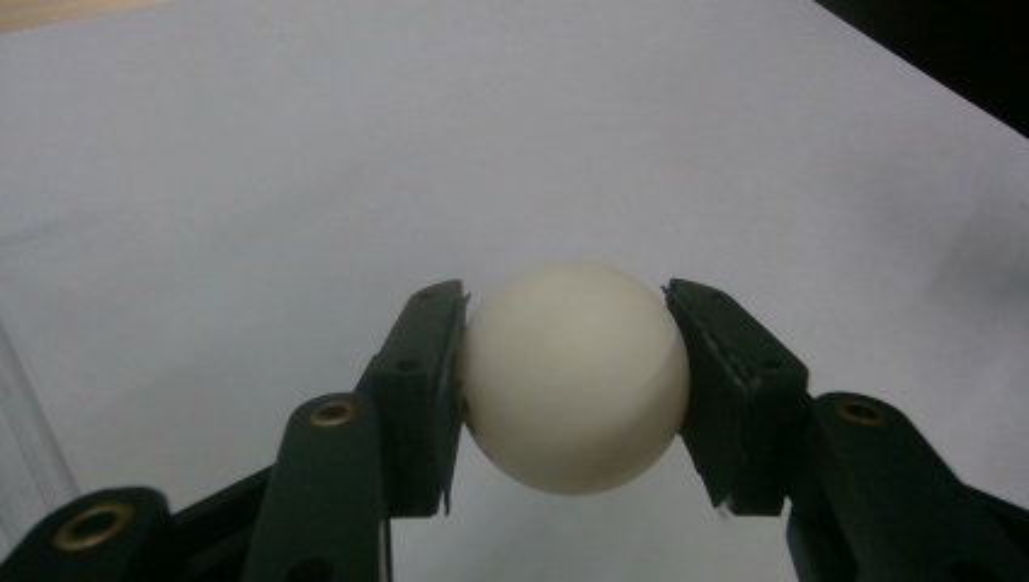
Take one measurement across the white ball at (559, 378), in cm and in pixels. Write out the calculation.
Actual span: about 3.7 cm
Endpoints: (462, 378), (688, 378)
Span in the image = 688 - 462 = 226 px
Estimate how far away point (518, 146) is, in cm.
28.4
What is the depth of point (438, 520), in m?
0.181
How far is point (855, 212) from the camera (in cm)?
31.5
